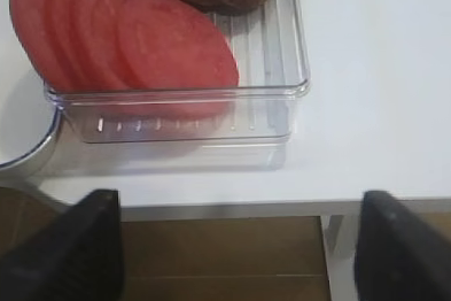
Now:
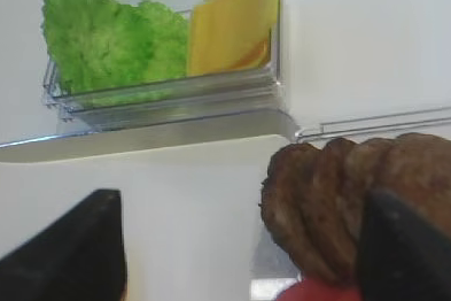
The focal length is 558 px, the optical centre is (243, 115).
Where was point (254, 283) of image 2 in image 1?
hidden
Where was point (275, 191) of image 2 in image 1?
out of view
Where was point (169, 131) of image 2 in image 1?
out of view
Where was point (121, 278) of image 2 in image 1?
on the gripper
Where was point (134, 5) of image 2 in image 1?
out of view
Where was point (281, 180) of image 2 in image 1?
out of view
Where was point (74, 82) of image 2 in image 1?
out of view
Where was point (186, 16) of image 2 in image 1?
out of view
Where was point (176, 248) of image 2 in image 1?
out of view
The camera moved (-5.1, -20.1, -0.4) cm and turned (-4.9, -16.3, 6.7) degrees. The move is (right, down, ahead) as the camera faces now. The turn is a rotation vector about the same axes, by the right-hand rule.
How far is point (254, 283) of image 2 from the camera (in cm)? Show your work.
Same point in image 1: hidden, so can't triangulate
Depth by eye ≈ 39.6 cm
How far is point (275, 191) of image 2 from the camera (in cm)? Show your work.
Same point in image 1: out of view, so can't triangulate
Depth by eye ≈ 34.0 cm
